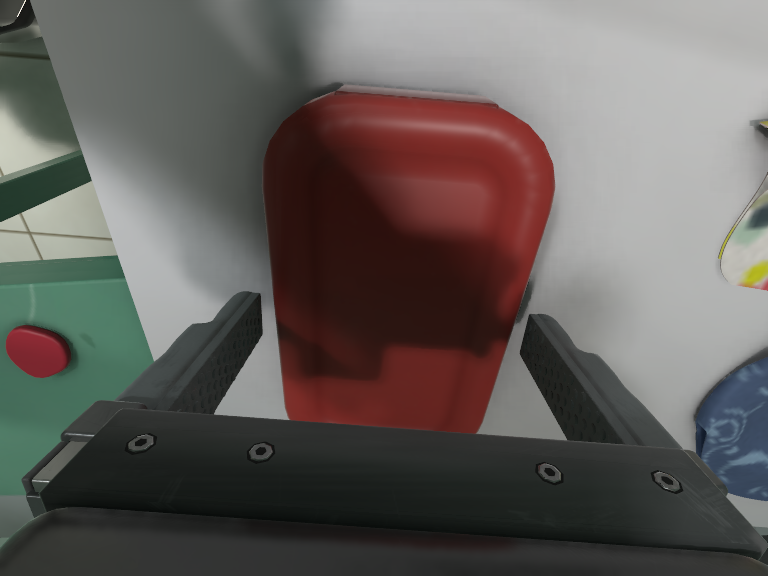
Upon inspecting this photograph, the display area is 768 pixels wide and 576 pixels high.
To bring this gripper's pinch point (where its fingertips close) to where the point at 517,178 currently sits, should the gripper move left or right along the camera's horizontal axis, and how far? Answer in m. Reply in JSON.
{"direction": "right", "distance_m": 0.038}

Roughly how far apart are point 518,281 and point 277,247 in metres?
0.089

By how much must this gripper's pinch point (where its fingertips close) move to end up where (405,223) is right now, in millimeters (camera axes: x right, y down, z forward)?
(4, -38, -27)

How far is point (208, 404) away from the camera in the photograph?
0.380ft

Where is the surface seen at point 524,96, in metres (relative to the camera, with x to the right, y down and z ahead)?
(0.049, -0.067, 0.134)

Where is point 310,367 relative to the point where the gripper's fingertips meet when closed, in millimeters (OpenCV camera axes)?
(-37, 21, 10)

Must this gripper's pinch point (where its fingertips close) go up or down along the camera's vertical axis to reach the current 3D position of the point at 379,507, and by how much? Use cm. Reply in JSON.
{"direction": "down", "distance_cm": 1.8}

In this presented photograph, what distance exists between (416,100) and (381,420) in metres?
0.147

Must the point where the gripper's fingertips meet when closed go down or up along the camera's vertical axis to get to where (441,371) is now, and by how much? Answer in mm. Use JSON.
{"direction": "down", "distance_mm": 23}

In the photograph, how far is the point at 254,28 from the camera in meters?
0.126

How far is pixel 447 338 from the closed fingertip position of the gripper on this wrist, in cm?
2.4

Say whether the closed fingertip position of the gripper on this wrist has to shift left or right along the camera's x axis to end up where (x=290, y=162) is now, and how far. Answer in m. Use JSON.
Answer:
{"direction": "left", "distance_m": 0.034}

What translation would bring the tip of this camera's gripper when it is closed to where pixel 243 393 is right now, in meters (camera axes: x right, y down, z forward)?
(-0.085, 0.045, 0.058)

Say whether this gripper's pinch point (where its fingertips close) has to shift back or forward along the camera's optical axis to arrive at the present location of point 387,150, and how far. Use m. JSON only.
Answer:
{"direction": "back", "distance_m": 0.041}

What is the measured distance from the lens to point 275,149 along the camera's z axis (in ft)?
0.395

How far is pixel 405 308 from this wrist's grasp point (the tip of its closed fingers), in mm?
11

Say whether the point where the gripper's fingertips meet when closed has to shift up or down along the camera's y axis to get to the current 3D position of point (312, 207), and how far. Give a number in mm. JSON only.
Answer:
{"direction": "up", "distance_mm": 43}

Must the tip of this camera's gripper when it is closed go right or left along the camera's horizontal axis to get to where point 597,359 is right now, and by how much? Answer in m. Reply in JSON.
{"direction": "right", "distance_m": 0.067}

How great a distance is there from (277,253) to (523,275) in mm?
90

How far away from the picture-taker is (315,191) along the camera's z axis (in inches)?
5.17
